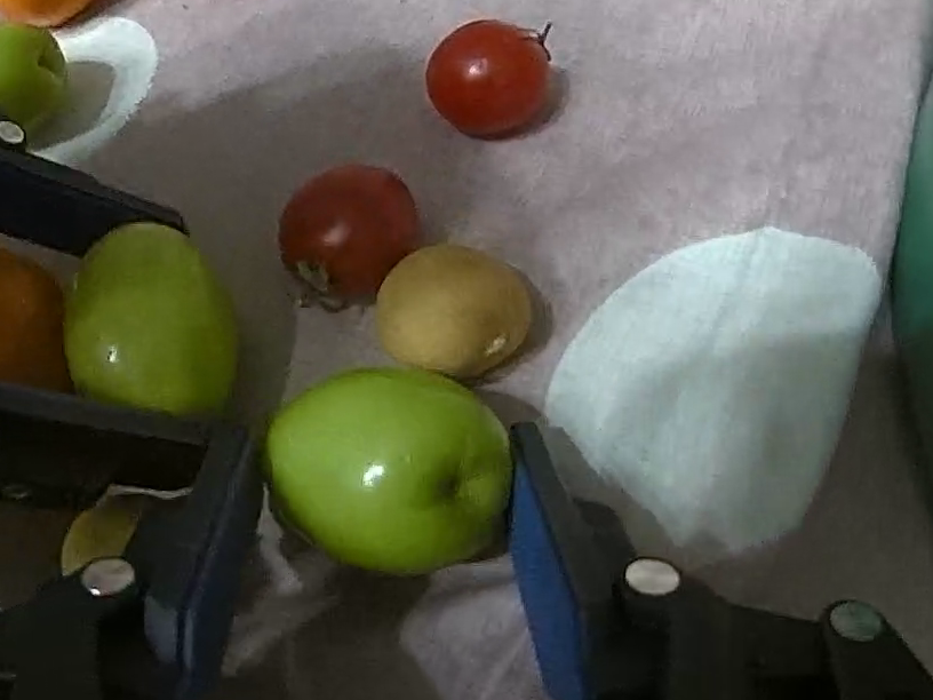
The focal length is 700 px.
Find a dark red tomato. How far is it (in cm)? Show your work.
Position in the image: (486, 76)
Edges: (425, 78), (549, 78)
Span in the image = 549 - 425 = 124 px
True span: about 2.9 cm
Distance = focal length * true span / span in the image = 700 * 2.9 / 124 = 16.4 cm
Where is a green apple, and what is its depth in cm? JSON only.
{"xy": [384, 462], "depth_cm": 10.0}
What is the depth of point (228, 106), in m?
0.185
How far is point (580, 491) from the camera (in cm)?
11.4
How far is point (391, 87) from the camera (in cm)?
18.1
